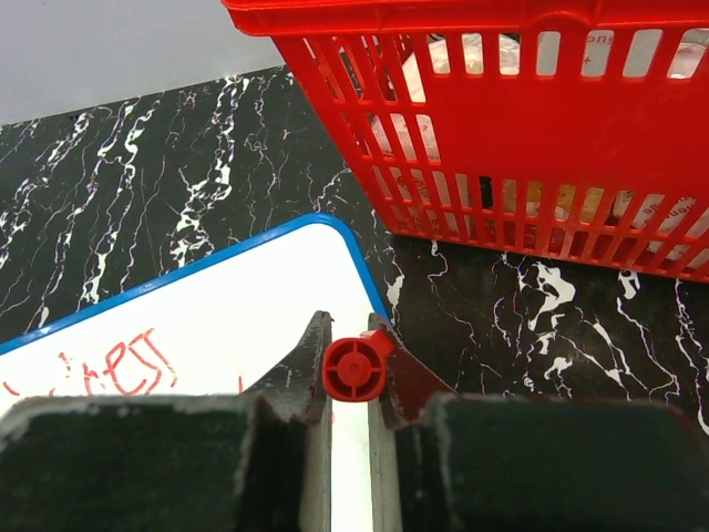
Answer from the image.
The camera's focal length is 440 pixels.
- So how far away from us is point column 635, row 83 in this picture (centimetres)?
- Its depth is about 17.8 cm.
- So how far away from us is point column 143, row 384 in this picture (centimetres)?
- Its depth is about 24.0 cm.
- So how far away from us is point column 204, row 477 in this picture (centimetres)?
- Its depth is about 3.1 cm.
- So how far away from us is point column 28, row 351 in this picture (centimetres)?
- Its depth is about 23.8 cm.
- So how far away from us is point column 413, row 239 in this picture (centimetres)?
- Its depth is about 38.7 cm.
